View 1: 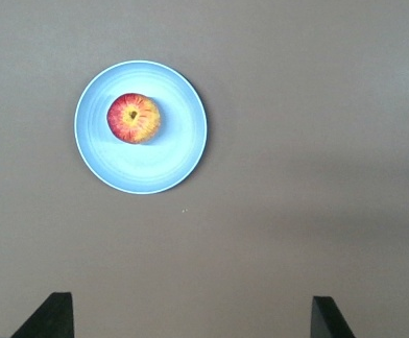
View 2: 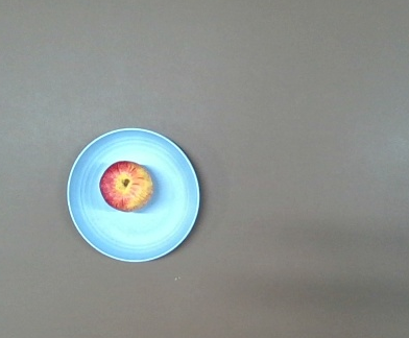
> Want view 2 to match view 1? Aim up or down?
Down.
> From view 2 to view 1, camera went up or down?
Down.
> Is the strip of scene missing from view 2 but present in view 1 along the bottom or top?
Bottom.
